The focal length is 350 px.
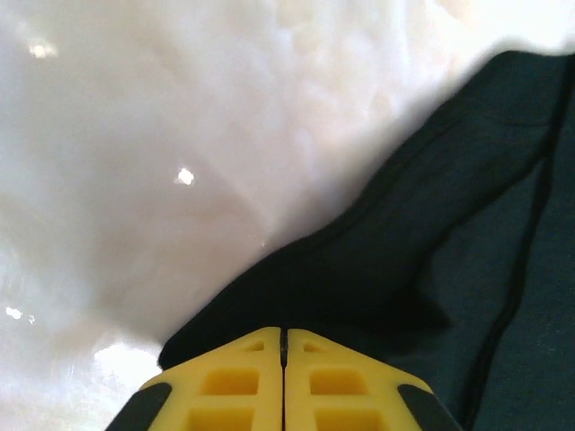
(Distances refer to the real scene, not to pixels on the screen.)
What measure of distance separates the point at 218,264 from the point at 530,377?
0.155 meters

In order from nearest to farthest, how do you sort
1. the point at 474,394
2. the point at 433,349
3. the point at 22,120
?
1. the point at 22,120
2. the point at 433,349
3. the point at 474,394

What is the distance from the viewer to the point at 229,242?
0.094 m

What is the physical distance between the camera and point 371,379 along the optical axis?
66 mm

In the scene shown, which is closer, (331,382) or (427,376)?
(331,382)

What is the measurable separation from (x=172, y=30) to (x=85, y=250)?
5.3cm

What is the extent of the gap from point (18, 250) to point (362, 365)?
77 millimetres

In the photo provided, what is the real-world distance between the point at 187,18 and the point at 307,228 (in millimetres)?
60

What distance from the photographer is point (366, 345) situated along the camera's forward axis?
0.359 feet

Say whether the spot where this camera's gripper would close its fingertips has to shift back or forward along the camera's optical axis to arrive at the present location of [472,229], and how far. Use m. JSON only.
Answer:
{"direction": "forward", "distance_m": 0.028}

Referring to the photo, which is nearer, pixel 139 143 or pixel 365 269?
pixel 139 143

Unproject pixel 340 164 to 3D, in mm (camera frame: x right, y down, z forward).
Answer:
(17, -15, 100)

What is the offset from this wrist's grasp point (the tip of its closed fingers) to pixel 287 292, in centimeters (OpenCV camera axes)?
(0.1, -1.3, 0.8)

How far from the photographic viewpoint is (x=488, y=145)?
11.5 centimetres

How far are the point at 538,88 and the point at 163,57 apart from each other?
11.9 centimetres

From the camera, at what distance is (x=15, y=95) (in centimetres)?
6.9

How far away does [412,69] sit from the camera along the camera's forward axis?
10.0cm

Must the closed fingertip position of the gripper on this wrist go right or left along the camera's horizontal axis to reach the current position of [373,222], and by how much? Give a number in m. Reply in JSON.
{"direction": "right", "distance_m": 0.027}

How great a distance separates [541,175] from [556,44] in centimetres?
4.4

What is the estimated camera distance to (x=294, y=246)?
100 millimetres

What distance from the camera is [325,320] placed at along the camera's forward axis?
0.355 ft

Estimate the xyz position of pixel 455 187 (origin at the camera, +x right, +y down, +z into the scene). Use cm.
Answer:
(5.7, -1.0, 11.5)

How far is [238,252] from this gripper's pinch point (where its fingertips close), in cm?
2.8

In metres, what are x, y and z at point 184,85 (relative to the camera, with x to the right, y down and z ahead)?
(-0.022, -0.030, 0.080)

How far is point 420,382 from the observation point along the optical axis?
0.065 metres

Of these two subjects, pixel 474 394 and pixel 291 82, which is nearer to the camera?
pixel 291 82

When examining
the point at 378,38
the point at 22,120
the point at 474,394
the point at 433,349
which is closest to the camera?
the point at 22,120
